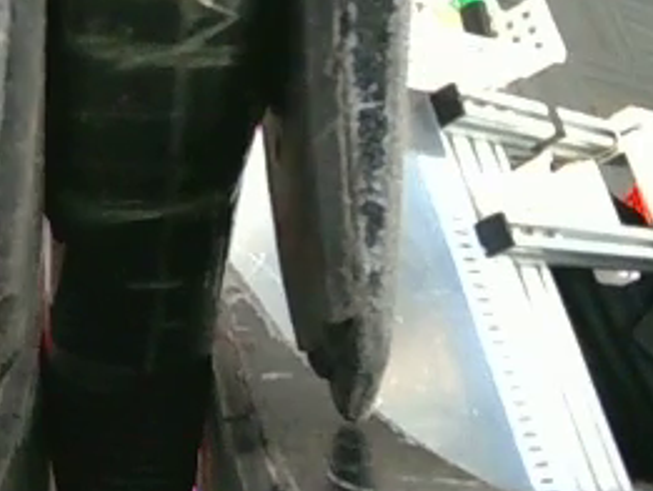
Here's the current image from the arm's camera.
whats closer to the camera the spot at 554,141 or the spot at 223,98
the spot at 223,98
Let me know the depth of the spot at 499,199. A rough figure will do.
about 0.89 m
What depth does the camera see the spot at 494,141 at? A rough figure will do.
about 0.94 m
